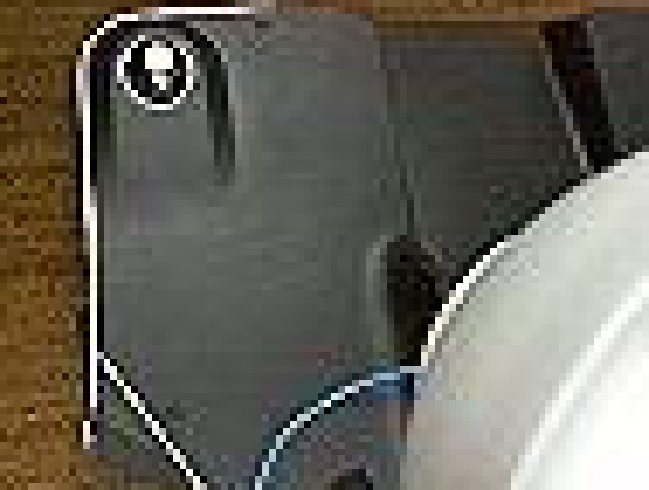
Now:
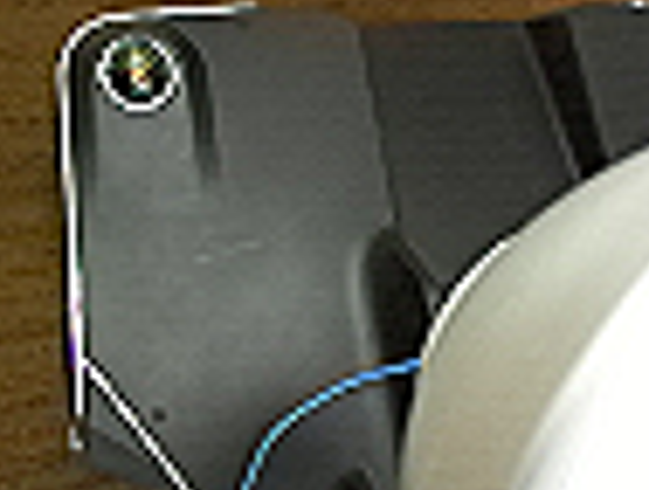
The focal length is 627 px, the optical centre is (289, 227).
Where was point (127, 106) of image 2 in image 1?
[148, 106]
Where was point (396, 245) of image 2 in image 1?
[410, 246]
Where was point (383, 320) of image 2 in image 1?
[397, 322]
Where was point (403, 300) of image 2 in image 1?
[418, 301]
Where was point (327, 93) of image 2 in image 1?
[345, 94]
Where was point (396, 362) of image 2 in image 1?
[414, 362]
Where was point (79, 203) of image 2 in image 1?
[99, 203]
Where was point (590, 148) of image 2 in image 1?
[605, 153]
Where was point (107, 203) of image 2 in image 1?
[125, 201]
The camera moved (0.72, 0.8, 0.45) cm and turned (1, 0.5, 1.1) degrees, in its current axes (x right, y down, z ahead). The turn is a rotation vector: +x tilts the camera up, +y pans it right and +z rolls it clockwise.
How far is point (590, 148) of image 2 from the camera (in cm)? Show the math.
Same point in image 1: (605, 153)
Lens distortion: small
Corrected for the turn = (605, 153) rotated by (-1, -0.5, -1.1) degrees = (596, 158)
Disparity in y = 158 − 148 = 10 px
Pixels from centre = 158 − 227 = -69 px
Depth = (focal length × move down − pixels from centre × move ahead) / disparity = (627 × 0.8 − (-69) × 0.45) / 10 = (501.6 − (-31.05)) / 10 = 532.65 / 10 = 53.3 cm
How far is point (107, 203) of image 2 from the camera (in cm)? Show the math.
Same point in image 1: (125, 201)
Lens distortion: small
Corrected for the turn = (125, 201) rotated by (-1, -0.5, -1.1) degrees = (119, 215)
Disparity in x = 119 − 107 = 12 px
Pixels from centre = 119 − 289 = -170 px
Depth = (focal length × move right − pixels from centre × move ahead) / disparity = (627 × 0.72 − (-170) × 0.45) / 12 = (451.44 − (-76.5)) / 12 = 527.94 / 12 = 44.0 cm
